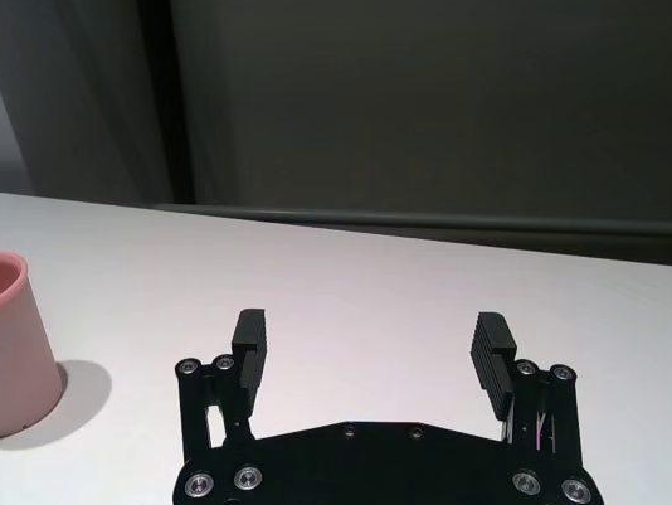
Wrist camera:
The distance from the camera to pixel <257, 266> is 0.413 meters.
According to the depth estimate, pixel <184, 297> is 0.371 meters from the camera.
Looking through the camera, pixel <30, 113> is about 0.599 meters away.
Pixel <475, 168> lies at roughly 0.888 meters from the camera.
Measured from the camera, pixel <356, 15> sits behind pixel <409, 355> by 0.474 meters.
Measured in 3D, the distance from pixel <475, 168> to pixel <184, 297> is 0.657 meters.
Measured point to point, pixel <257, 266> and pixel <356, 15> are 0.547 meters apart.
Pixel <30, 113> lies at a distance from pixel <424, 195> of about 0.629 meters.
